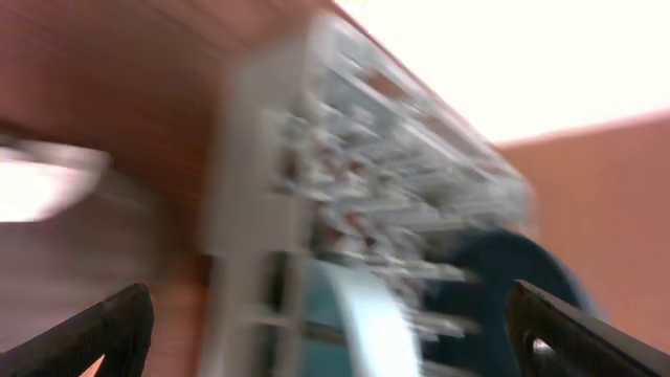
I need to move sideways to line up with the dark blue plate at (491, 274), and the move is 168 millimetres to the right.
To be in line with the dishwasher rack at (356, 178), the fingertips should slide 24 millimetres to the right.
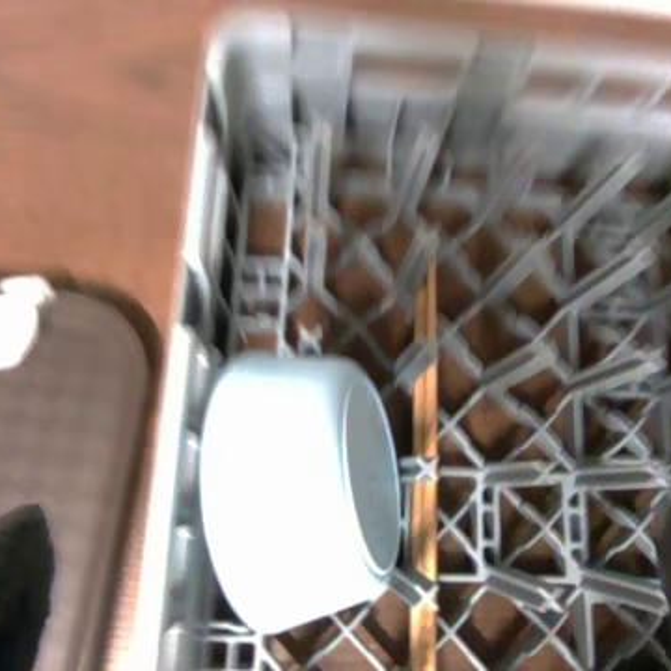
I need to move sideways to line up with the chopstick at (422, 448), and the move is 31 millimetres to the right.
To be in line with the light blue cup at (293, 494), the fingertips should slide 25 millimetres to the left.
